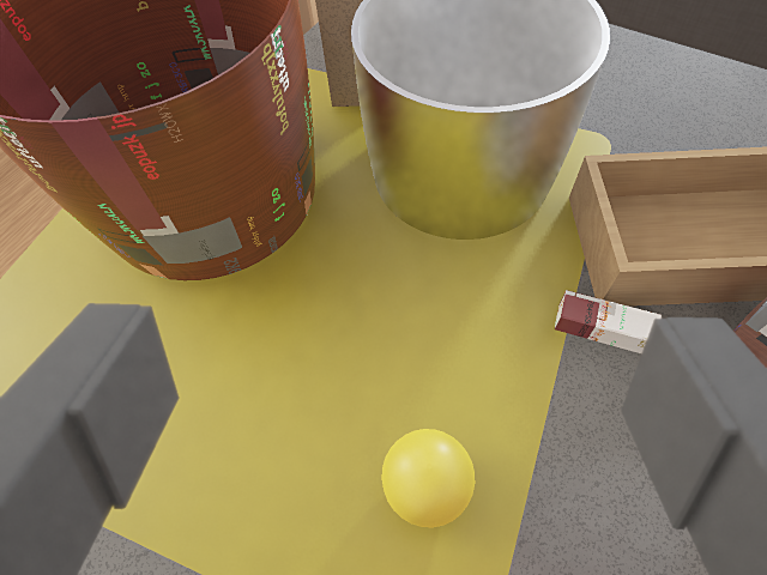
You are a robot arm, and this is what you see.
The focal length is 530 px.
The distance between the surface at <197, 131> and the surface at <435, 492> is 18.6 cm.
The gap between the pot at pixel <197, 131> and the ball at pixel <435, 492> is 14.4 cm.
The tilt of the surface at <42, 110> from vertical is 5 deg.
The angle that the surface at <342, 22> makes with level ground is 90 deg.
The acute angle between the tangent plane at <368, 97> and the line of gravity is 1 deg.
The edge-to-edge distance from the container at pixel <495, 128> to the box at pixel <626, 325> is 5.7 cm.
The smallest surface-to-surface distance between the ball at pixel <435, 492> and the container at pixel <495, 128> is 12.8 cm.
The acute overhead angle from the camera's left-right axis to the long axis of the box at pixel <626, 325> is 19 deg.
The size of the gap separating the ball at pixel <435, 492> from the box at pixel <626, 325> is 9.3 cm.
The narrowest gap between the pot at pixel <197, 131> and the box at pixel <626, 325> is 16.8 cm.
